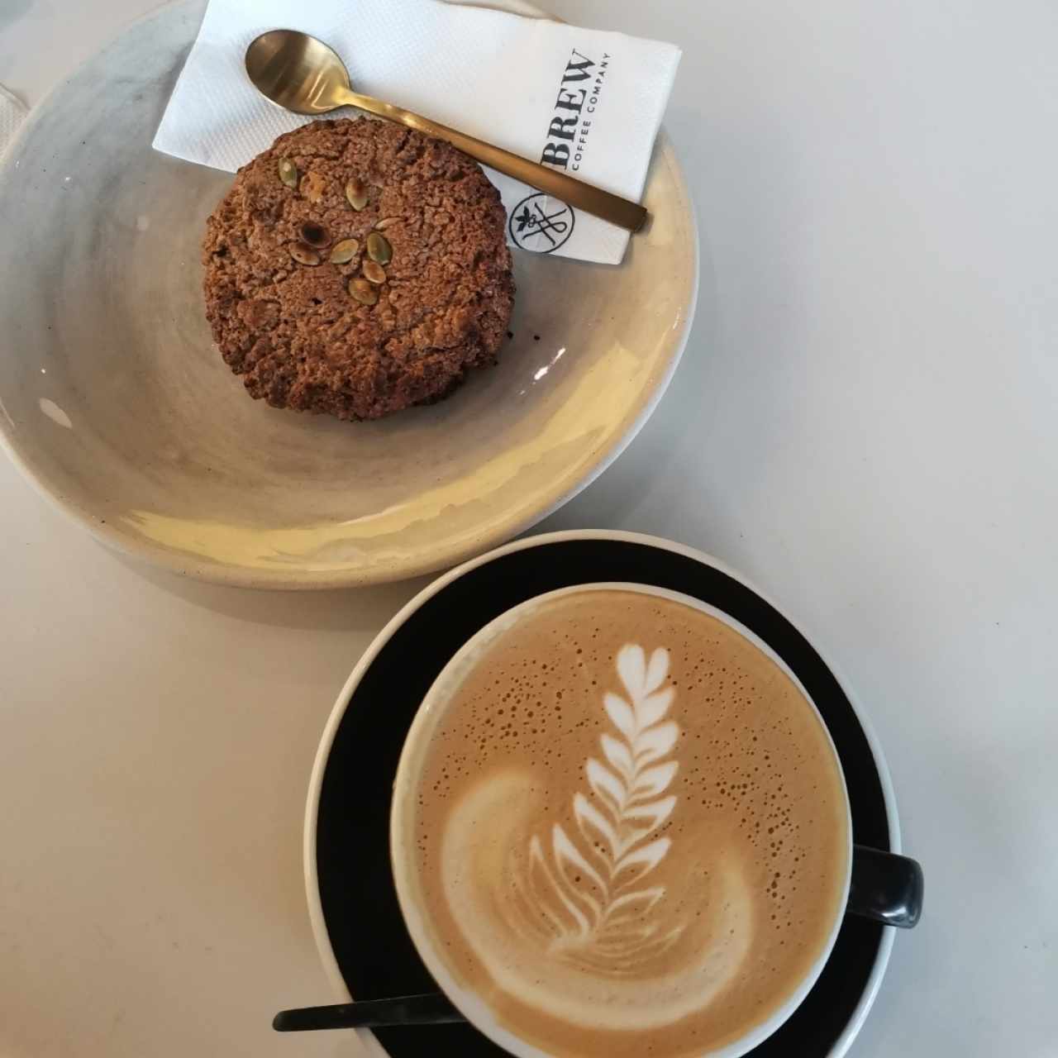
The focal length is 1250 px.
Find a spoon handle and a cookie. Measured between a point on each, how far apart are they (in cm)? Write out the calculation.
Spoon handle: pixel (513, 165), depth ~ 35.1 cm
Cookie: pixel (357, 269), depth ~ 34.1 cm
Difference in the image plane ~ 5.3 cm
Depth difference = 35.1 - 34.1 = 1.0 cm
Total distance = sqrt(difference in the image plane**2 + depth difference**2) = sqrt(5.3**2 + 1.0**2) = 5.4 cm
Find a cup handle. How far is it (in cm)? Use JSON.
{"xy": [886, 888], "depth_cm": 28.5}
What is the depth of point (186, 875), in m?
0.33
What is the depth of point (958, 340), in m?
0.36
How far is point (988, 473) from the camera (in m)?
0.35
